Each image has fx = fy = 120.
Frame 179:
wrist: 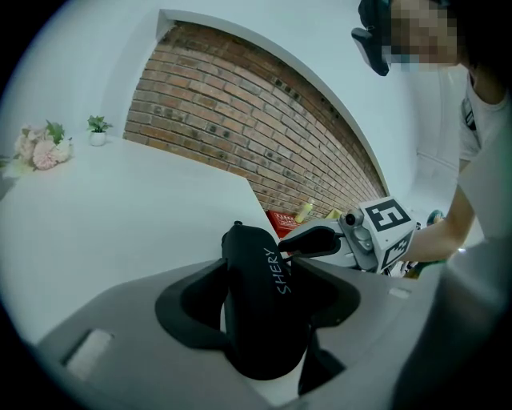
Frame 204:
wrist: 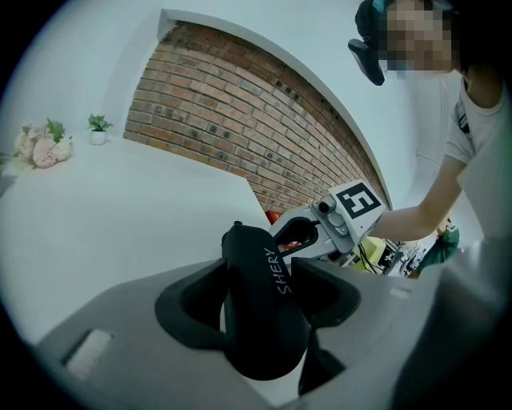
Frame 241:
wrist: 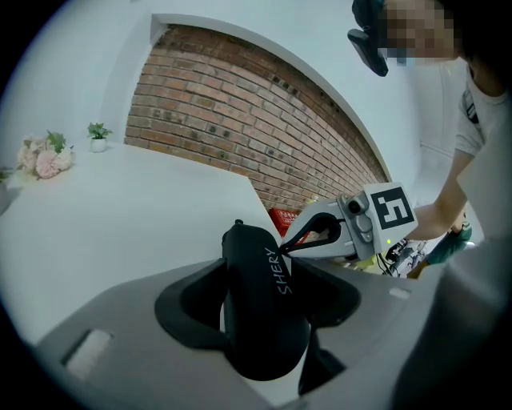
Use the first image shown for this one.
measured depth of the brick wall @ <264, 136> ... 664mm
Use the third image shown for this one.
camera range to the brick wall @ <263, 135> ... 659mm
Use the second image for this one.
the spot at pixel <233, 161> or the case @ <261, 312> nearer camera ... the case @ <261, 312>
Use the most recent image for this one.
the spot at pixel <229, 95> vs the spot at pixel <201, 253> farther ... the spot at pixel <229, 95>
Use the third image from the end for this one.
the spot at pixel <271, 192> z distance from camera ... 879mm
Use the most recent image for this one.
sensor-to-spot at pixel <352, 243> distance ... 140mm
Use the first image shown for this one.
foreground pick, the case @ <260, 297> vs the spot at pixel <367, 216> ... the case @ <260, 297>
